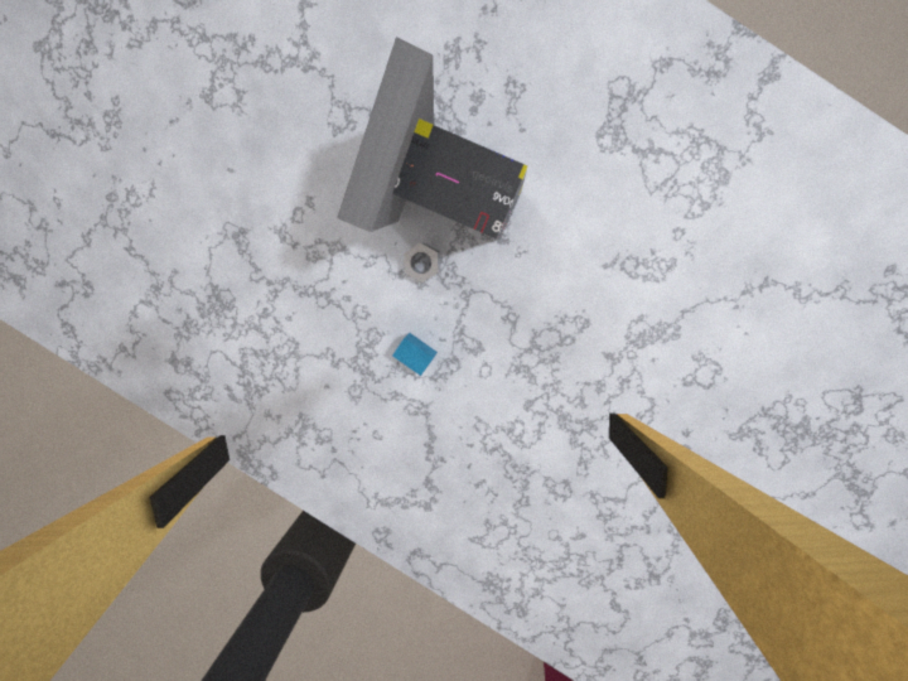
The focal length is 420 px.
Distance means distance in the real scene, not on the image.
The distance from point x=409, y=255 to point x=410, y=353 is 3.7 in.
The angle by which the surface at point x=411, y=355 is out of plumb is 90°.
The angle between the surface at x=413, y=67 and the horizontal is 11°.
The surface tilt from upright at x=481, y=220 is 90°.
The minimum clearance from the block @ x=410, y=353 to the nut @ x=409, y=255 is 2.2 in.
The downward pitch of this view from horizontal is 75°.
